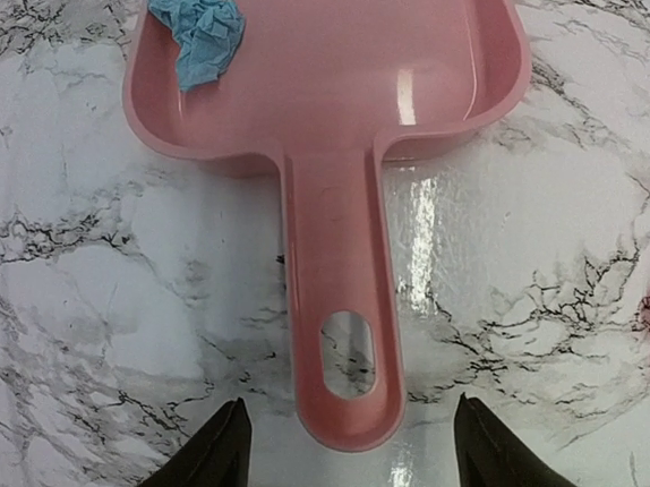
Centering the tool tip on the pink dustpan at column 383, row 50 calls for a sideways translation of 0.012 meters right.
To point right at the pink dustpan at column 383, row 50, the image-frame shift for the gripper is up.
